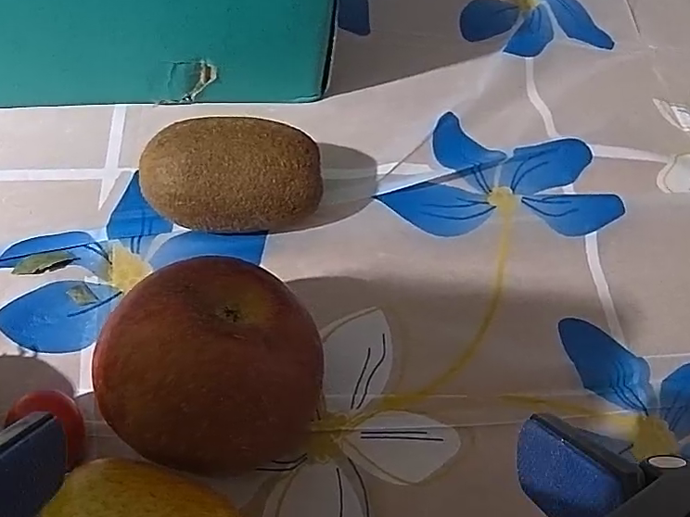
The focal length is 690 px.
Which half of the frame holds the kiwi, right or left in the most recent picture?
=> left
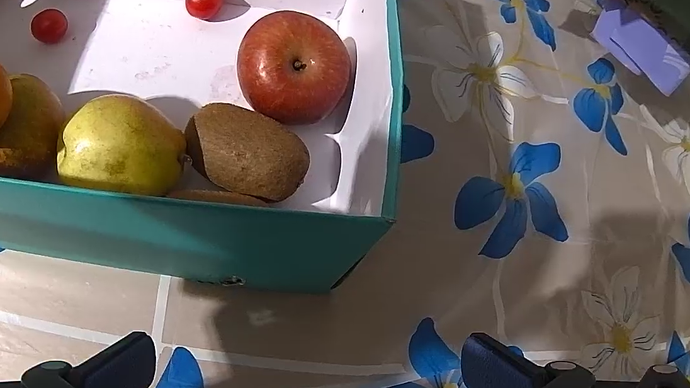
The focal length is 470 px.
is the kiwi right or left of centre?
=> left
